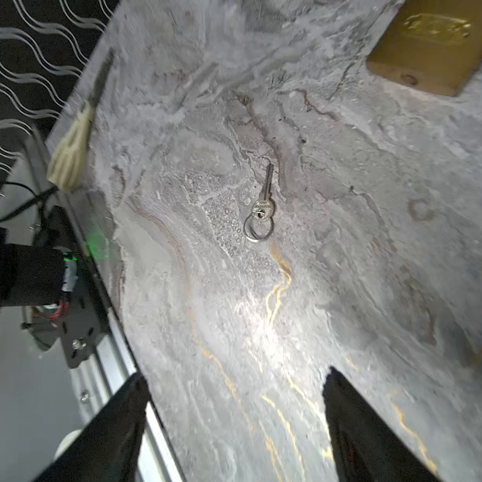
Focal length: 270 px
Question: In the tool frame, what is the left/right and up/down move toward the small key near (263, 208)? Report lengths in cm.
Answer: right: 2.4 / up: 1.0

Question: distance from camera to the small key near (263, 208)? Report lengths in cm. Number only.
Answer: 21.1

